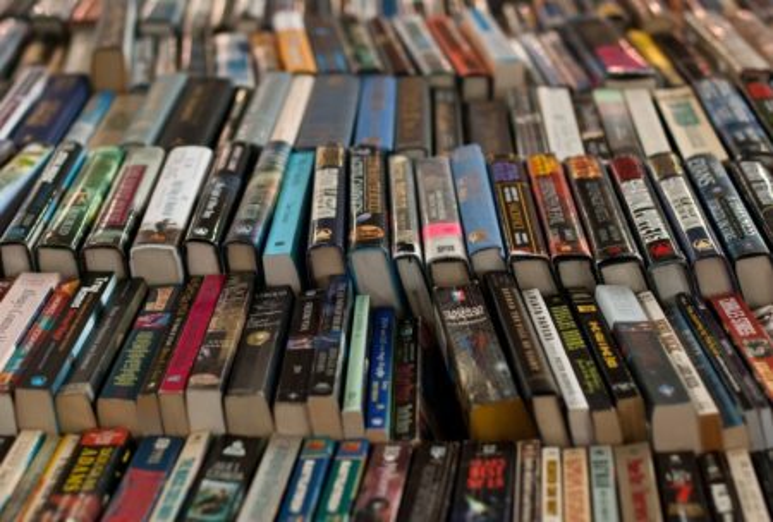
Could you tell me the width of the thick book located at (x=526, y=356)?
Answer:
0.03m
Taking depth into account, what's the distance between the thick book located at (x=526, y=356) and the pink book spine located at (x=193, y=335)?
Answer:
0.29m
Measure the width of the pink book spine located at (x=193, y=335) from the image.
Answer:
0.02m
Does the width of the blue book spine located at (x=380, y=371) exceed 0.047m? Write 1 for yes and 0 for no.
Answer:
0
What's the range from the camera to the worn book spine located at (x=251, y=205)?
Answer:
1.59m
